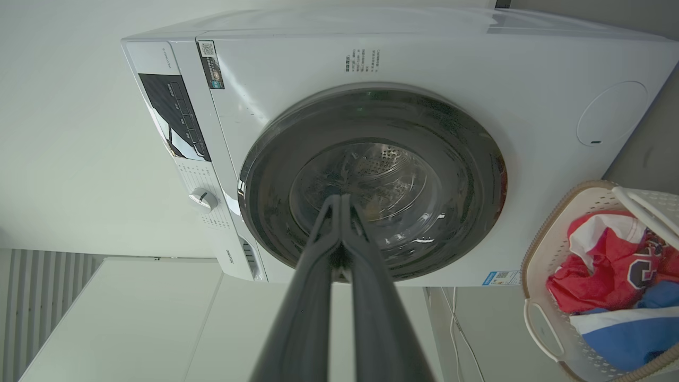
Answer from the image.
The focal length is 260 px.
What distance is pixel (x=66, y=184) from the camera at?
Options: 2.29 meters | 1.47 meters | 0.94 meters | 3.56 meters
1.47 meters
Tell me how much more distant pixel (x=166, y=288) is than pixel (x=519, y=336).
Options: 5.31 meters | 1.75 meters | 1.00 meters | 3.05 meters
1.00 meters
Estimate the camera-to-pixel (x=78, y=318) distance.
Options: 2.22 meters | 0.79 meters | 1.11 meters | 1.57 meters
1.57 meters
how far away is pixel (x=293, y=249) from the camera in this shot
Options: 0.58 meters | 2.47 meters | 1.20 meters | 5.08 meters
0.58 meters
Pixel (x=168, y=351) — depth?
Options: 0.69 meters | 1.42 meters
1.42 meters
